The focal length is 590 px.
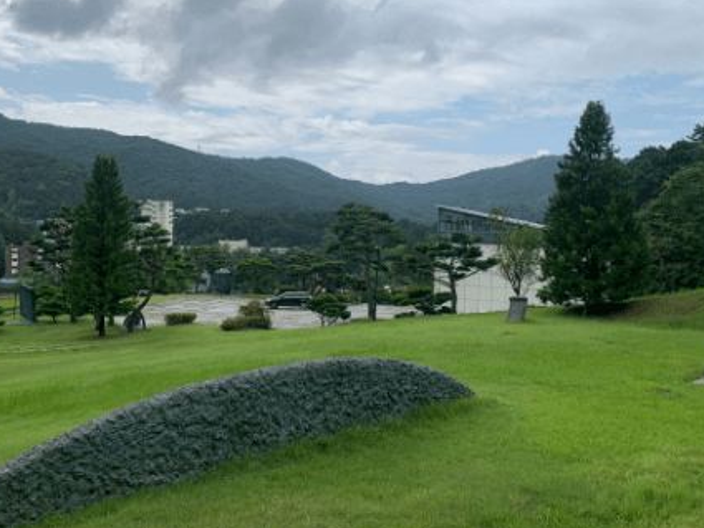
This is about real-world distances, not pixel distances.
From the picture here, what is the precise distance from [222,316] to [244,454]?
28667mm

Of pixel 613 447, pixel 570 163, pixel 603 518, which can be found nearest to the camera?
pixel 603 518

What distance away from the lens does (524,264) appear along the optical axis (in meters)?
26.5

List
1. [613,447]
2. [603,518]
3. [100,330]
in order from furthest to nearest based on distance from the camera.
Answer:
1. [100,330]
2. [613,447]
3. [603,518]

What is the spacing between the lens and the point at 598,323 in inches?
715

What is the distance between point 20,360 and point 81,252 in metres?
8.77

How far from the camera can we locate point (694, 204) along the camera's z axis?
2429cm

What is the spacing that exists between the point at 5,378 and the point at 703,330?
18.1m

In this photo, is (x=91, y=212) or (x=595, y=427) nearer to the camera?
(x=595, y=427)

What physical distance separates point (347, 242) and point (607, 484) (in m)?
24.4

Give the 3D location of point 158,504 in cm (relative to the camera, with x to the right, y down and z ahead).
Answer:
(-151, 187, 456)

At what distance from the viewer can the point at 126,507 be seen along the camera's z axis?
4.53 meters

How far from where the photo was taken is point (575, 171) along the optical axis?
70.1ft

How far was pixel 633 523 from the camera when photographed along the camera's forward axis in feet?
13.3

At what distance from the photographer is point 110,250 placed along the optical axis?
26.4 meters

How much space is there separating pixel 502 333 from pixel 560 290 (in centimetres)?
701

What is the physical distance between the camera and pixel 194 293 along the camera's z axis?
57671 millimetres

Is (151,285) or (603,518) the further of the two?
(151,285)

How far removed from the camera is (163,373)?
36.4 ft

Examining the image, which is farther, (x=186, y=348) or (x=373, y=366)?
(x=186, y=348)

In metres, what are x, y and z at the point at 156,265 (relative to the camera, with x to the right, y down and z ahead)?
(-9.31, 0.08, 27.86)

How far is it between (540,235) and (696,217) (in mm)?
5818

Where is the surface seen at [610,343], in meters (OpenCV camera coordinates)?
(5.42, 1.68, 12.80)
